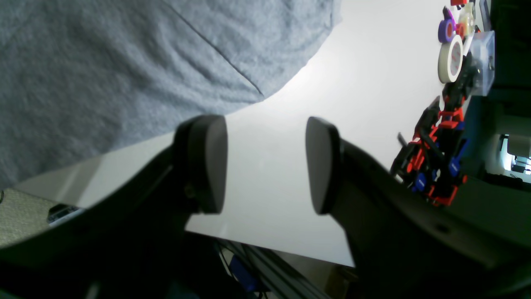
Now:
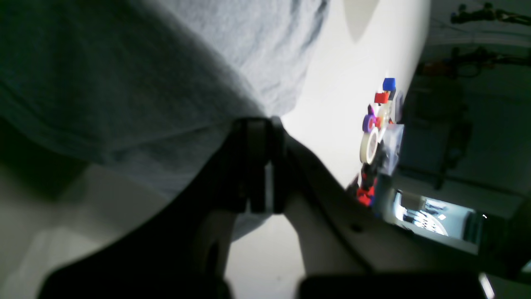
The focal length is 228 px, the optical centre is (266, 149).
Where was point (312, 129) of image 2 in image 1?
[368, 37]
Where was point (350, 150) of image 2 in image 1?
[423, 66]
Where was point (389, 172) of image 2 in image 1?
[484, 93]
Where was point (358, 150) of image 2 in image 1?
[436, 66]
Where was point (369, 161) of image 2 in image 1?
[453, 79]
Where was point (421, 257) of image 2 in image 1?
on the gripper
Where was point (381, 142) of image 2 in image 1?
[469, 55]
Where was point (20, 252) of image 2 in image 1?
[126, 135]
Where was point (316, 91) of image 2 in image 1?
out of view
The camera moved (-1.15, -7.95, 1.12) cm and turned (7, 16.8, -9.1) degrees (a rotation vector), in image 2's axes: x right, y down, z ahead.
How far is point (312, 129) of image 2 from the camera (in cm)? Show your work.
Same point in image 1: (368, 37)
Lens distortion: small
Without the rotation = (368, 37) rotated by (-7, -16.8, 9.1) degrees = (305, 88)
Shift in y = 88 - 129 = -41 px
Pixels from centre = 88 - 149 = -61 px
Depth = (focal length · move down - pixels from centre · move ahead) / shift = (228 · (-7.95) - (-61) · 1.12) / (-41) = (-1812.6 - (-68.32)) / (-41) = -1744.28 / (-41) = 42.5 cm
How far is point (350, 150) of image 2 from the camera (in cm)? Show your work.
Same point in image 1: (423, 66)
Lens distortion: small
Without the rotation = (423, 66) rotated by (-7, -16.8, 9.1) degrees = (343, 122)
Shift in y = 122 - 150 = -28 px
Pixels from centre = 122 - 149 = -27 px
Depth = (focal length · move down - pixels from centre · move ahead) / shift = (228 · (-7.95) - (-27) · 1.12) / (-28) = (-1812.6 - (-30.24)) / (-28) = -1782.36 / (-28) = 63.7 cm
